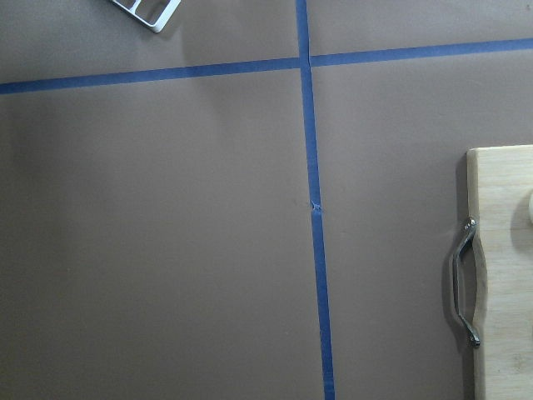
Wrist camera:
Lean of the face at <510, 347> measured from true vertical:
88°
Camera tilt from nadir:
2°
